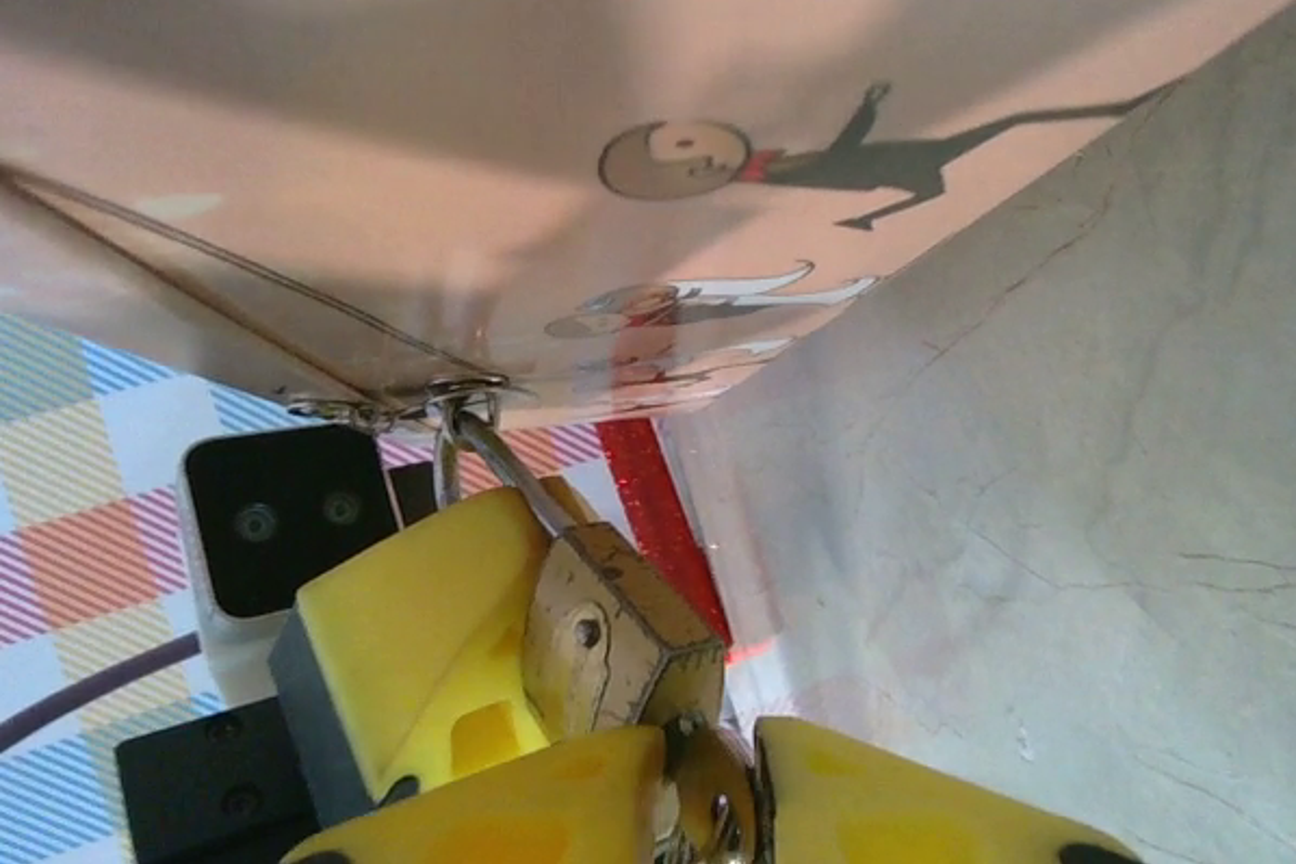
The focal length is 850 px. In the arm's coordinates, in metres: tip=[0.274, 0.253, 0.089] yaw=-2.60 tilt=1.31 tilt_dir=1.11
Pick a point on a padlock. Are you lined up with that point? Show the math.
Padlock: at (618, 655)
Where the gripper would land if lowered straight down: (1286, 556)
Error right in the image ≈ -0.014 m
Error up in the image ≈ -0.001 m
Image right, in the arm's axes = (cos(yaw), sin(yaw)) = (cos(-2.60), sin(-2.60)) = (-0.857, -0.516)
Image up, in the arm's axes = (-sin(yaw), cos(yaw)) = (0.516, -0.857)
Move = error right * image right + error up * image up = -0.014 * (-0.857, -0.516) + (-0.001) * (0.516, -0.857) = (0.011, 0.008) m
Goal = tip + move = (0.274, 0.253) + (0.011, 0.008) = (0.285, 0.261) m
Distance to move = sqrt(0.011^2 + 0.008^2) = 0.014 m
Lined up (within 0.02 m)? 0.014 < 0.02, so yes
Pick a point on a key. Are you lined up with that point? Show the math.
Key: at (705, 804)
Where the gripper would land if lowered straight down: (1286, 556)
Error right in the image ≈ 0.004 m
Error up in the image ≈ 0.000 m
Image right, in the arm's axes = (cos(yaw), sin(yaw)) = (cos(-2.60), sin(-2.60)) = (-0.857, -0.516)
Image up, in the arm's axes = (-sin(yaw), cos(yaw)) = (0.516, -0.857)
Move = error right * image right + error up * image up = 0.004 * (-0.857, -0.516) + 0.000 * (0.516, -0.857) = (-0.003, -0.002) m
Goal = tip + move = (0.274, 0.253) + (-0.003, -0.002) = (0.271, 0.251) m
Distance to move = sqrt((-0.003)^2 + (-0.002)^2) = 0.004 m
Lined up (within 0.02 m)? 0.004 < 0.02, so yes
